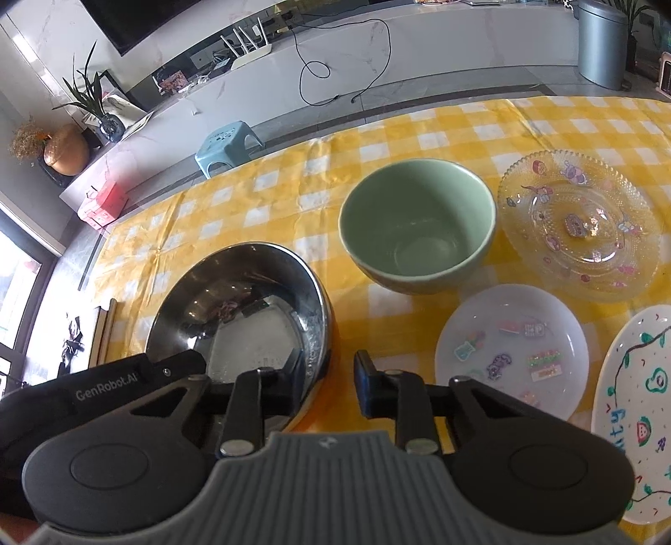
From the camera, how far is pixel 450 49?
0.928 metres

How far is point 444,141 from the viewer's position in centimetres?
26.6

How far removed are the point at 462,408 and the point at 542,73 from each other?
1.486 m

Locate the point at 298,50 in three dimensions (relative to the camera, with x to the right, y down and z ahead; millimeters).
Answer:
(-123, -894, 969)

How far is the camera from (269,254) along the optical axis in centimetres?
16.2

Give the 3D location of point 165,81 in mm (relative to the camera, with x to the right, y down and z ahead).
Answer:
(-854, -1046, 1222)

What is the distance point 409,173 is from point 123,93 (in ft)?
5.949

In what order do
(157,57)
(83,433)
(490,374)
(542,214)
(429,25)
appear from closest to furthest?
1. (83,433)
2. (490,374)
3. (542,214)
4. (429,25)
5. (157,57)

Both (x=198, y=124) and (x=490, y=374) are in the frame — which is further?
(x=198, y=124)

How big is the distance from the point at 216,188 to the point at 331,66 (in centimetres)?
100.5

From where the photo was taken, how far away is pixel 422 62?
99.4 cm

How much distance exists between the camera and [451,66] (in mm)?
995

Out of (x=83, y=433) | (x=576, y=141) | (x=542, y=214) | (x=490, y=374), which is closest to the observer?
(x=83, y=433)

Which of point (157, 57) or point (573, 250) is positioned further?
point (157, 57)

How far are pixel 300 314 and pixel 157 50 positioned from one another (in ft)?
5.476

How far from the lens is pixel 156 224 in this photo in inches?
14.87

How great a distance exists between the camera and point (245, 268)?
0.171m

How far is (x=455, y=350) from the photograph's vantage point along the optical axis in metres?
0.169

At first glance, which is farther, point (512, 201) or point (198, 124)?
point (198, 124)

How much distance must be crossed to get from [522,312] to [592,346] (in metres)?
0.056

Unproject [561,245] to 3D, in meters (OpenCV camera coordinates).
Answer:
(0.161, -0.026, 0.175)

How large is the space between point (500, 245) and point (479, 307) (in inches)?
2.25

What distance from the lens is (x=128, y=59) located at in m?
1.037
